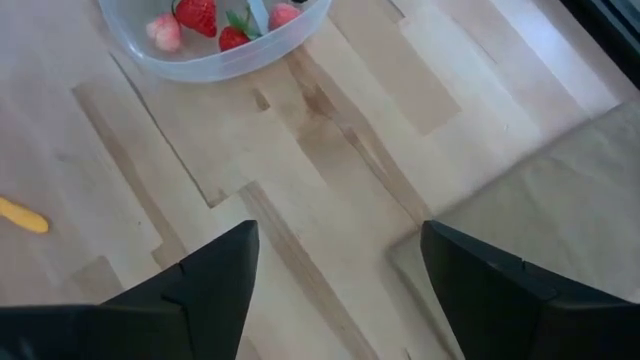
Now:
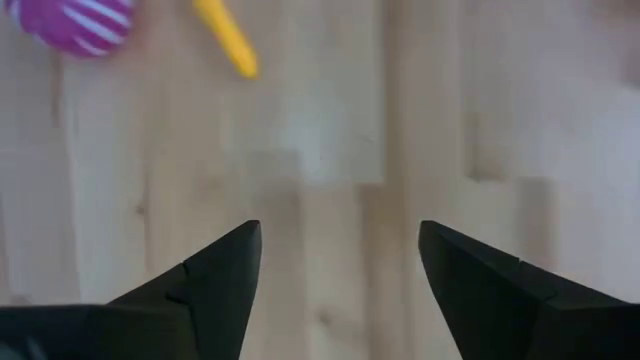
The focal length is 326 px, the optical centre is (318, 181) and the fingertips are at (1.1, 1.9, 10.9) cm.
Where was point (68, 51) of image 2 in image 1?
out of view
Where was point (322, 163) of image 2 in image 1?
[121, 254]
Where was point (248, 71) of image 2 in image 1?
[42, 230]
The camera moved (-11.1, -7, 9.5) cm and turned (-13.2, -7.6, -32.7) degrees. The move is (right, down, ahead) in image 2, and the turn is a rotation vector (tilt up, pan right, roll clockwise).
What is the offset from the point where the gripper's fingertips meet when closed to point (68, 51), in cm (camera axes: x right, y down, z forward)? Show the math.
Match in image 1: out of view, so can't triangulate
Estimated depth: about 16.0 cm
Right of the camera = (x - centre x) * depth / focal length = (68 - 318) * 16.0 / 326 = -12.3 cm
Down from the camera = (y - centre y) * depth / focal length = (51 - 181) * 16.0 / 326 = -6.4 cm
Offset = (right, down, depth) - fingertips = (-12.3, -6.4, 16.0) - (1.1, 1.9, 10.9) = (-13.4, -8.3, 5.1) cm
Would the fingertips close on that exact spot? no
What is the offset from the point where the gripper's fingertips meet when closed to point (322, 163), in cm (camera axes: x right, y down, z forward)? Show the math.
Match in image 1: (121, 254)
Lens distortion: small
With the camera's turn undone = (121, 254) rotated by (13.2, 7.6, 32.7) degrees = (185, 80)
Parallax in x = 185 - 322 = -137 px
Pixels from centre = 185 - 318 = -133 px
Depth = (focal length * move right - pixels from centre * move ahead) / parallax = (326 * (-11.1) - (-133) * 9.5) / (-137) = (-3618.6 - (-1263.5)) / (-137) = -2355.1 / (-137) = 17.2 cm
Right of the camera = (x - centre x) * depth / focal length = (322 - 318) * 17.2 / 326 = 0.2 cm
Down from the camera = (y - centre y) * depth / focal length = (163 - 181) * 17.2 / 326 = -0.9 cm
Offset = (right, down, depth) - fingertips = (0.2, -0.9, 17.2) - (1.1, 1.9, 10.9) = (-0.9, -2.8, 6.3) cm
Would the fingertips close on that exact spot? no
